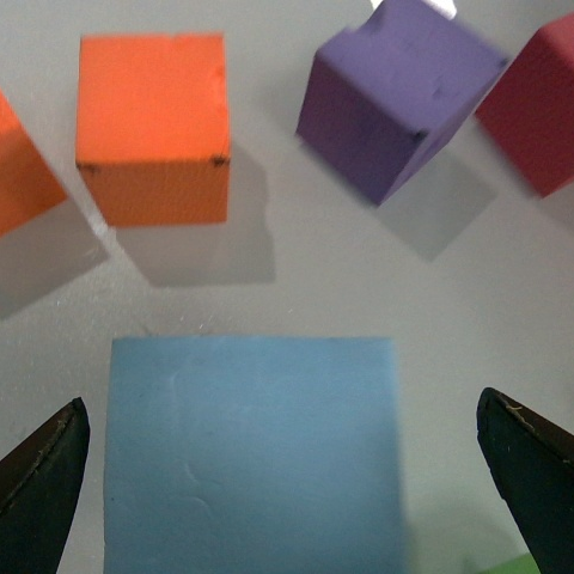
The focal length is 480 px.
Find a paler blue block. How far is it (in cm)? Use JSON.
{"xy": [252, 445], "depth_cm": 9.2}
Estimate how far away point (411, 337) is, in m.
0.22
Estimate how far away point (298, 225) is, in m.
0.24
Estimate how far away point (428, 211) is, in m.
0.24
